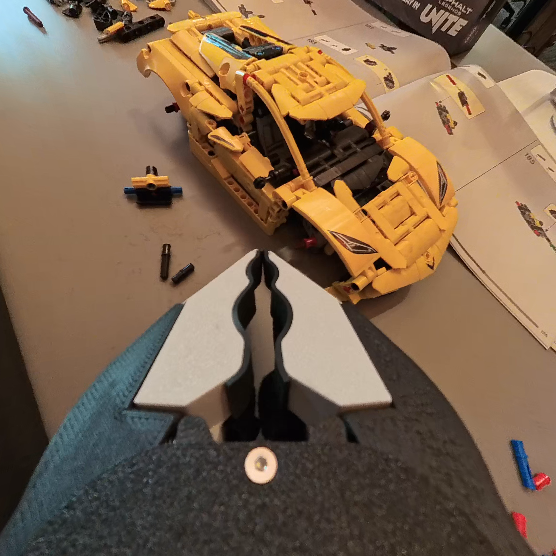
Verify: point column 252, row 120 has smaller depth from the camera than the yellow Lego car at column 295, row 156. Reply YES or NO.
NO
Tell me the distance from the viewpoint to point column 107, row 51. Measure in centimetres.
24.8 cm
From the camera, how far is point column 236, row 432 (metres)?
0.143 m
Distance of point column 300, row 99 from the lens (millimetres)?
161 mm
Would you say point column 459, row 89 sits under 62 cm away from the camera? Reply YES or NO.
YES
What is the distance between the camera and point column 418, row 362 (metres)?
0.181 m
